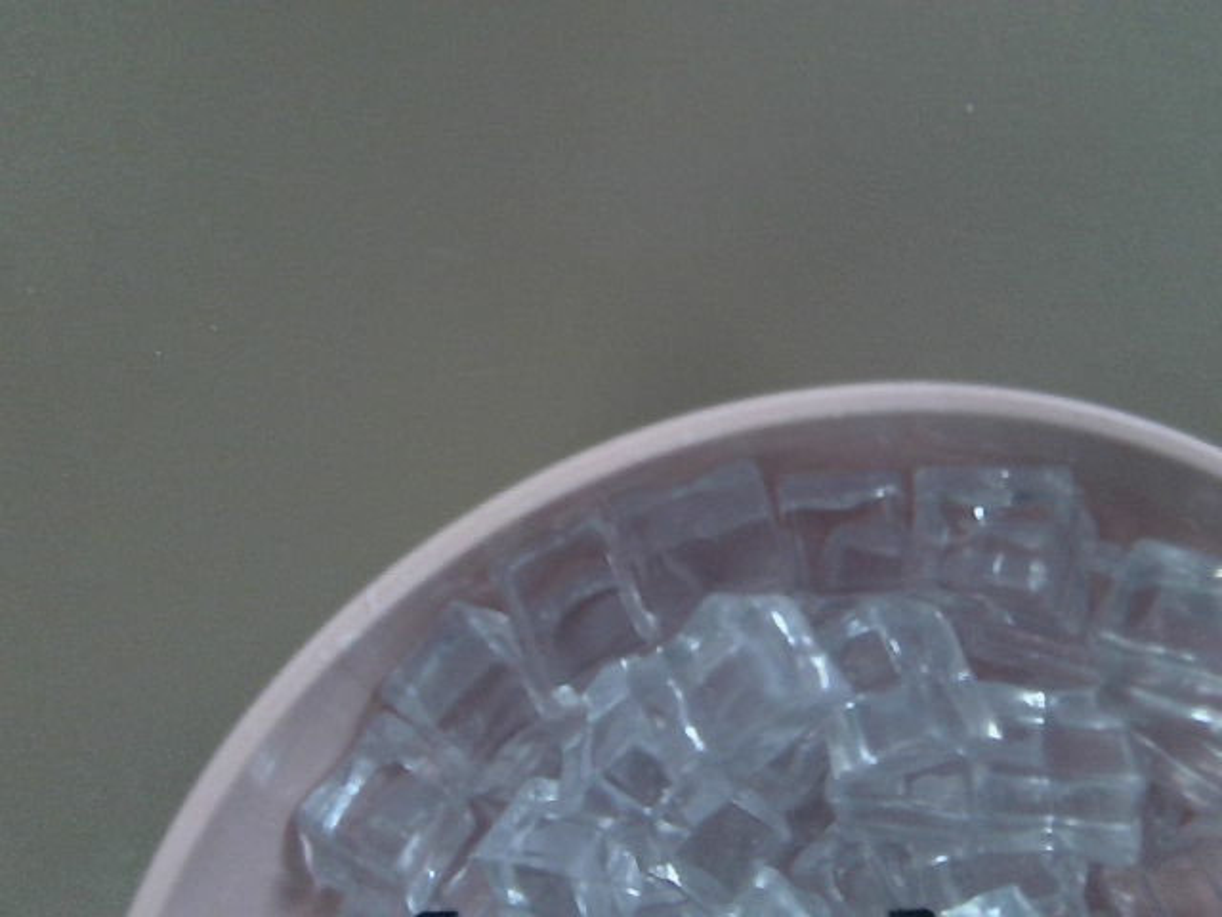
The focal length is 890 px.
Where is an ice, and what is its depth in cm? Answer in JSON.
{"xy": [842, 516], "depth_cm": 18.3}
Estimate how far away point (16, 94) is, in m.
0.21
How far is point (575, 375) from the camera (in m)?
0.20
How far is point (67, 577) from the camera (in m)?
0.21
